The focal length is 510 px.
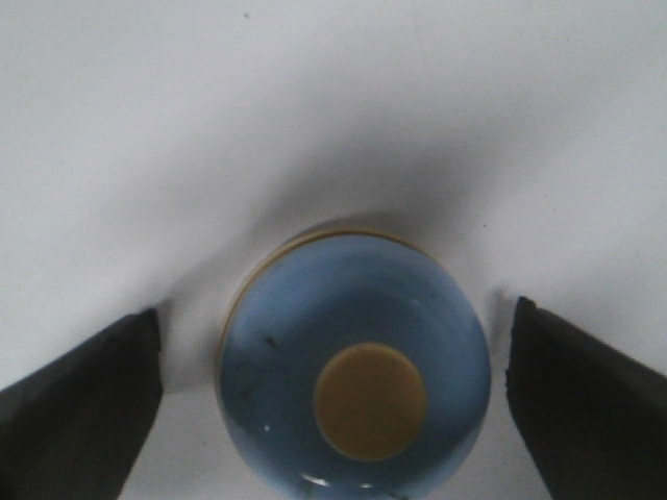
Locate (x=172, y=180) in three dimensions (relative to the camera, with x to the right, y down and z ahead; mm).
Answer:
(-41, -12, 131)

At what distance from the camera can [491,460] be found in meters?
0.132

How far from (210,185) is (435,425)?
78 mm

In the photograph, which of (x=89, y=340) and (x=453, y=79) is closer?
(x=89, y=340)

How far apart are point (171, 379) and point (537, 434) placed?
8.4 cm

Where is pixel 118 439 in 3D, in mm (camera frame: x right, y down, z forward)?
(-36, 36, 86)

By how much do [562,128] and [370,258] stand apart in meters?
0.071

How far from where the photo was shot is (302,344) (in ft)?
0.324

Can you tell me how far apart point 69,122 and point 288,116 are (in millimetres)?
55

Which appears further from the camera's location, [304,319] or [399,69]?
[399,69]

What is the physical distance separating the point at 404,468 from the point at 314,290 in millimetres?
37

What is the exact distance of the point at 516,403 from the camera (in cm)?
10.2

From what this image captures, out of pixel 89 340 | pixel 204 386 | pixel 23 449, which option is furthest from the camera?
pixel 204 386

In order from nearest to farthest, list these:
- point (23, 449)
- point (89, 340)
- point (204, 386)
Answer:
point (23, 449), point (89, 340), point (204, 386)

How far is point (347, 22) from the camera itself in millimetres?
137

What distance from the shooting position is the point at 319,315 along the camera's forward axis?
0.331 feet

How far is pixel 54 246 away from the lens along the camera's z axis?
0.127 m

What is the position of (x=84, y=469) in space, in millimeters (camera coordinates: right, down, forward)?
(-37, 36, 76)

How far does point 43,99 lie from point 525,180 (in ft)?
0.415

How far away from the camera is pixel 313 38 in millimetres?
136

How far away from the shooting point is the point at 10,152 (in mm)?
128

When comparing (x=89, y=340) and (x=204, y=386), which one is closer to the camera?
(x=89, y=340)

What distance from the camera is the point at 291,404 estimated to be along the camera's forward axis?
9.6 centimetres
